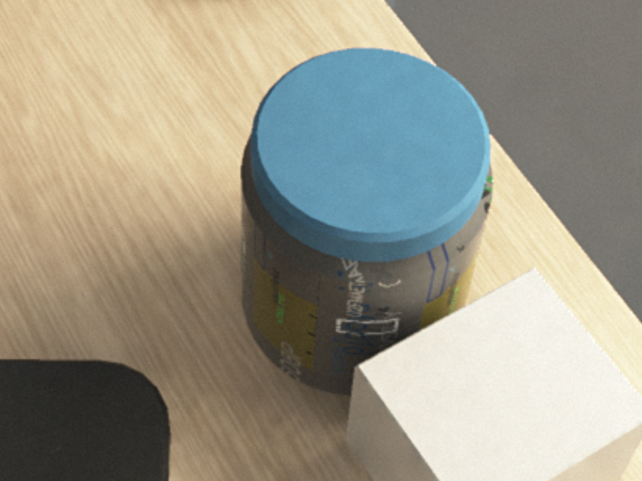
Along the camera's viewing axis, the box at (494, 425) is 43.5 centimetres out.
The surface at (260, 366) has a depth from the camera of 50.5 centimetres.
The surface at (316, 366) has a depth from the camera of 48.0 centimetres.
Relative to the camera, the jar at (360, 210) sits at a depth of 41.8 centimetres.
